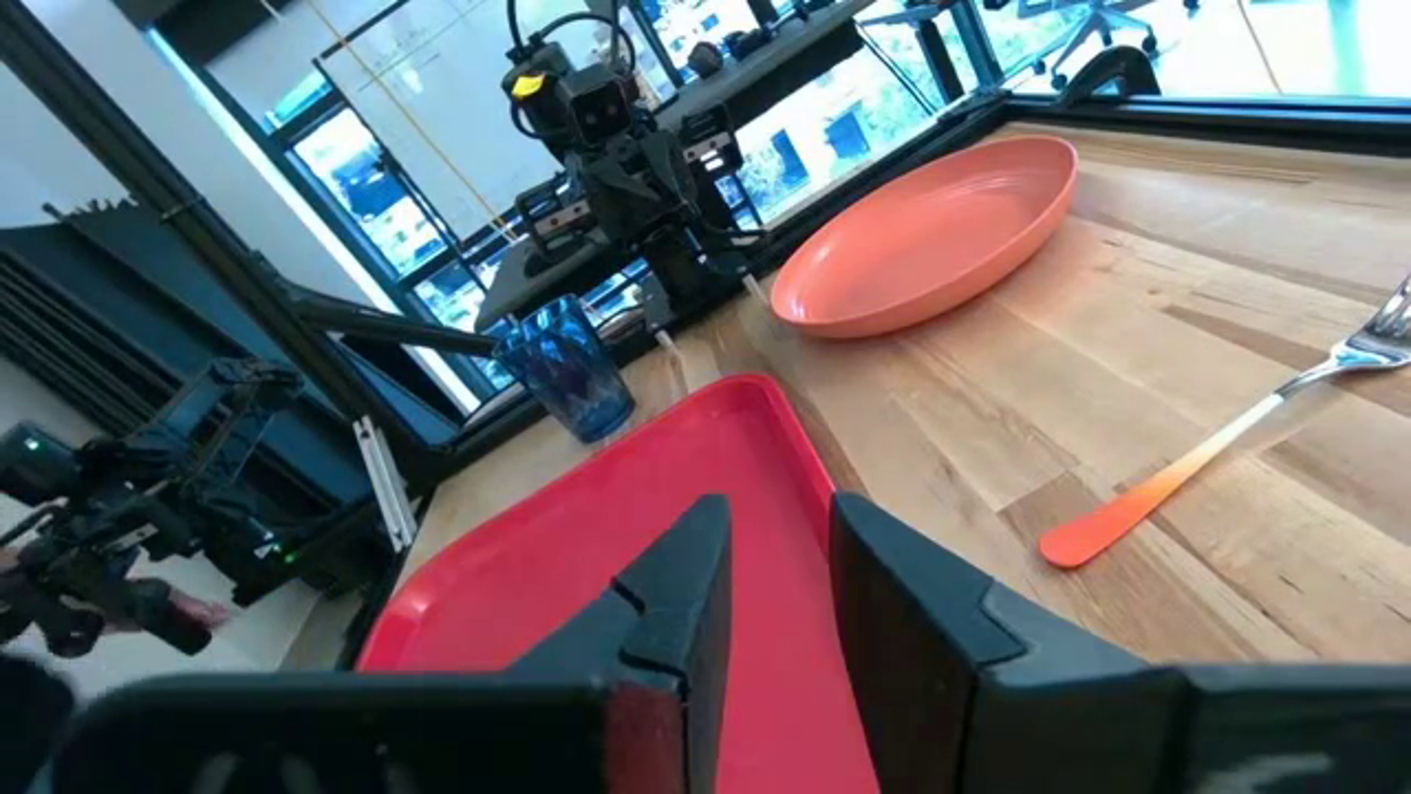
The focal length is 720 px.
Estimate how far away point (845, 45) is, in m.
1.08
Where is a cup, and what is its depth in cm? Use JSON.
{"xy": [552, 351], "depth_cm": 57.0}
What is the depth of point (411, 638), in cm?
52.8
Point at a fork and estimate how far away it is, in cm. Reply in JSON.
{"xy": [1374, 349], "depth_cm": 28.3}
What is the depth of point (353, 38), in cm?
274.8
